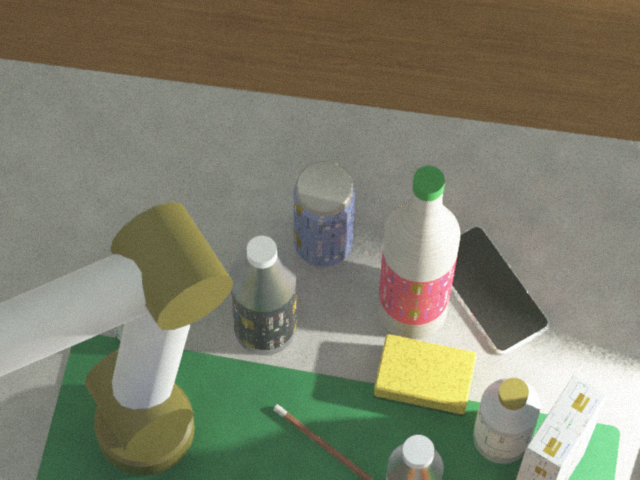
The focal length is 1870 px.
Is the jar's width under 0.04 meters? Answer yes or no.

No

